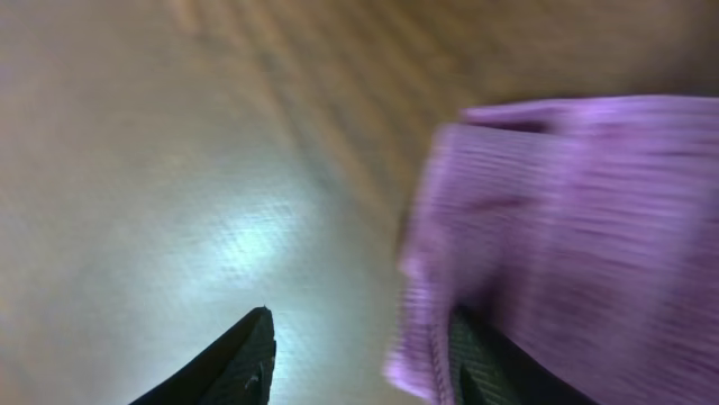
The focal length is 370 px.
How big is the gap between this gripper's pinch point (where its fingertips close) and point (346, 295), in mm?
48

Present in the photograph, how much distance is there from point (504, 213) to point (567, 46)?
6.2 centimetres

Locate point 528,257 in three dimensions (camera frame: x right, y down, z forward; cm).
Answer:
(5.8, 1.9, 12.1)

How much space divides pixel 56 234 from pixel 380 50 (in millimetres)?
177

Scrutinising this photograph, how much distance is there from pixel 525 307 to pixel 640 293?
0.115 feet

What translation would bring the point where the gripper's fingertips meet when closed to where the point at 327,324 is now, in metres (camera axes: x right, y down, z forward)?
(-0.011, 0.014, 0.050)

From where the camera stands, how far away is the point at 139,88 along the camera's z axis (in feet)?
0.55

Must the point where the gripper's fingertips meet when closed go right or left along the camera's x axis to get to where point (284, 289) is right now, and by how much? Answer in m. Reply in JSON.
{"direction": "left", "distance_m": 0.029}

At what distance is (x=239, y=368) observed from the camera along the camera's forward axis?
0.07 meters

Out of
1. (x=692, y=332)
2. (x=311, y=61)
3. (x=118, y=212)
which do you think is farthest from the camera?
(x=118, y=212)

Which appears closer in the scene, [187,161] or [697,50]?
[697,50]

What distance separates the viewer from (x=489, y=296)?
0.12 metres

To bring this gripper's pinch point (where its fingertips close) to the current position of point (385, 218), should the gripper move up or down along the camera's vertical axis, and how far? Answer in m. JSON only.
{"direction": "up", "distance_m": 0.028}

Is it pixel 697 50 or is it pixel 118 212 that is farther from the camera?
pixel 118 212

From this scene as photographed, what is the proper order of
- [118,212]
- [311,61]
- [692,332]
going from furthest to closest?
[118,212] → [311,61] → [692,332]

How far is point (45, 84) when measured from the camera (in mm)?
179

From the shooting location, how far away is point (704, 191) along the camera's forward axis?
4.30 inches

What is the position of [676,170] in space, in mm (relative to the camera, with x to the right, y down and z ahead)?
(99, -9, 111)

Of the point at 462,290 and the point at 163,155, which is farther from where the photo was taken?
the point at 163,155

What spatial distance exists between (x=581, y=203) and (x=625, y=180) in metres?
0.01

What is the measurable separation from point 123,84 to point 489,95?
0.16 metres

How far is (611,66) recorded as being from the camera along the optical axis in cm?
12.2

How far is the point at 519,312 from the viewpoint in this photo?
0.399 feet

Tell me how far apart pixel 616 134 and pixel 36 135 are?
0.25 m

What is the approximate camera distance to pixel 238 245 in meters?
0.15

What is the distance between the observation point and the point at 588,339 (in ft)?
0.39

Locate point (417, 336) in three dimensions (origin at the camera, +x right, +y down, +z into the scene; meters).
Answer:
(0.021, 0.047, 0.127)
